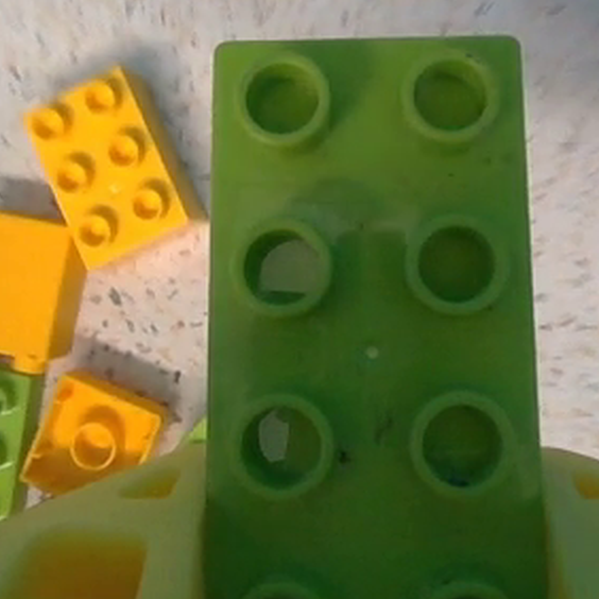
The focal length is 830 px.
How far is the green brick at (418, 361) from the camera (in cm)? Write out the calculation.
True span: about 3.1 cm
Opposite edges: (209, 365), (534, 360)
Apparent span = sqrt((534 - 209)^2 + (365 - 360)^2) = 325 px
Depth = focal length * true span / apparent span = 830 * 3.1 / 325 = 7.9 cm
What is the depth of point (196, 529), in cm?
7.2
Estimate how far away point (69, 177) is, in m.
0.227
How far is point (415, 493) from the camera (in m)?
0.077
